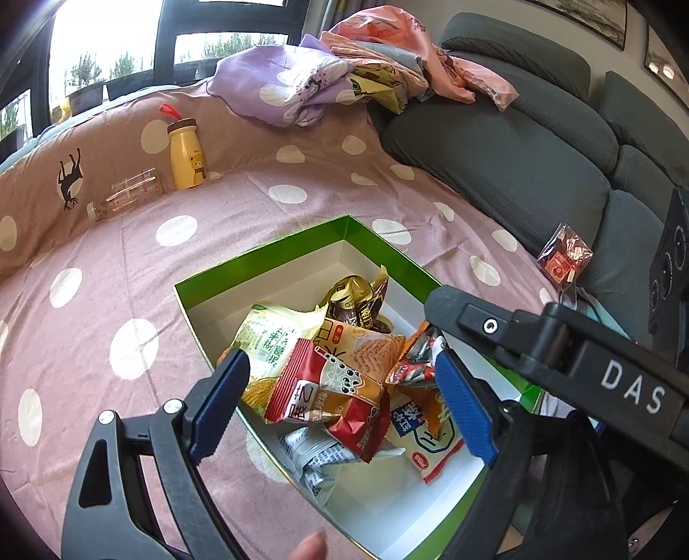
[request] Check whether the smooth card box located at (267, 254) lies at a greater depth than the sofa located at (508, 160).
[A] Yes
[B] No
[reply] [B]
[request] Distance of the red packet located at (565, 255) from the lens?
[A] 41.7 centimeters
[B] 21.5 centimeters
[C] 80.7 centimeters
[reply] [A]
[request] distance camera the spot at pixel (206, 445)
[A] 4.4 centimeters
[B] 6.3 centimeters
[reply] [B]
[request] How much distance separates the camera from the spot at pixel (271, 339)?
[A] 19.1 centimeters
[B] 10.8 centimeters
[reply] [A]
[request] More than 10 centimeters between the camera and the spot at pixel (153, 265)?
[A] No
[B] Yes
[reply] [B]
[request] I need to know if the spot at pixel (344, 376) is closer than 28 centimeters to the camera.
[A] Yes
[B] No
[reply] [A]
